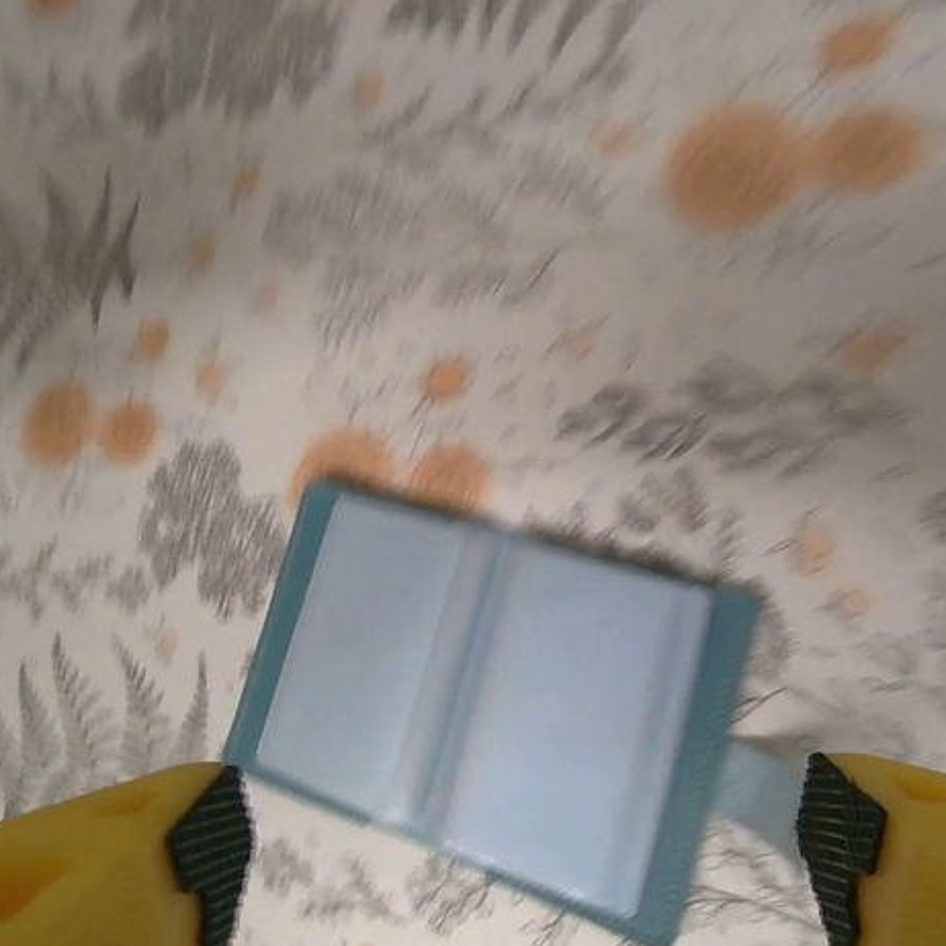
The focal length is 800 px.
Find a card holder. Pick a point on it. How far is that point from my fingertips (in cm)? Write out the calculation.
Where the fingertips would meet: pixel (526, 795), depth ≈ 9.3 cm
Card holder: pixel (502, 697), depth ≈ 24.7 cm
Ahead = object depth − fingertip depth = 24.7 − 9.3 = 15.4 cm
Right of the fingertips ≈ -0.5 cm
Down from the fingertips ≈ 2.8 cm
Total distance = √(ahead² + right² + down²) = √(15.4² + (-0.5)² + 2.8²) = 15.7 cm
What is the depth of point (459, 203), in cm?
29.7
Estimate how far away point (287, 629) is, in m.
0.277
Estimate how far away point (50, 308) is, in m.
0.358
